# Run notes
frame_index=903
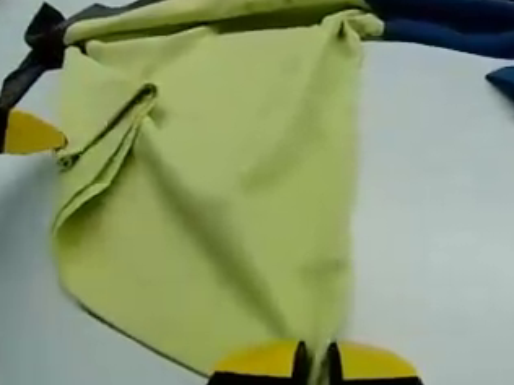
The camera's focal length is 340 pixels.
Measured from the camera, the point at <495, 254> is 12 centimeters away.
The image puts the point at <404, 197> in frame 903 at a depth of 14 centimeters.
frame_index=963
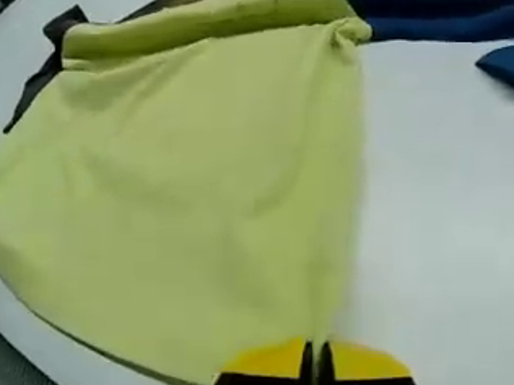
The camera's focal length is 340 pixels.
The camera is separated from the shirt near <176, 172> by 19 centimeters.
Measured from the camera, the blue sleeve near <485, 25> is 20 centimeters away.
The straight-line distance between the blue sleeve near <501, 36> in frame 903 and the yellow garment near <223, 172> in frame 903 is 21 centimeters.
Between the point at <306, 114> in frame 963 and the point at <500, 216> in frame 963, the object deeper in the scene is the point at <306, 114> in frame 963.
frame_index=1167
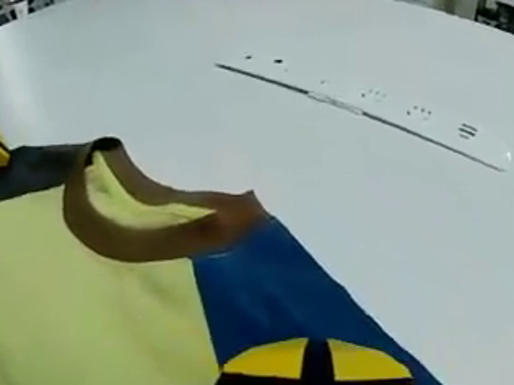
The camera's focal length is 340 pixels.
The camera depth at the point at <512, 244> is 15 centimeters.
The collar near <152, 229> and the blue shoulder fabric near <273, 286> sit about 7 centimeters from each other.
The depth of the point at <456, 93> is 29 centimeters.
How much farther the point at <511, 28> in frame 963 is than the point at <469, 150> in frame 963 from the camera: 3 centimeters.
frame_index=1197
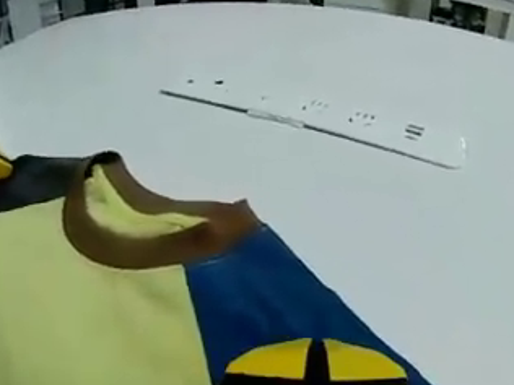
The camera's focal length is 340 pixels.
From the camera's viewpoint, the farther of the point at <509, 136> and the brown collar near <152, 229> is the point at <509, 136>.
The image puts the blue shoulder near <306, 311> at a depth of 13 centimeters.
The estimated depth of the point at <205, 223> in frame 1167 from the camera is 17 centimeters.
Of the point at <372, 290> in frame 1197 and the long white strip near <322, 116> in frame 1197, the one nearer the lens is the point at <372, 290> in frame 1197.
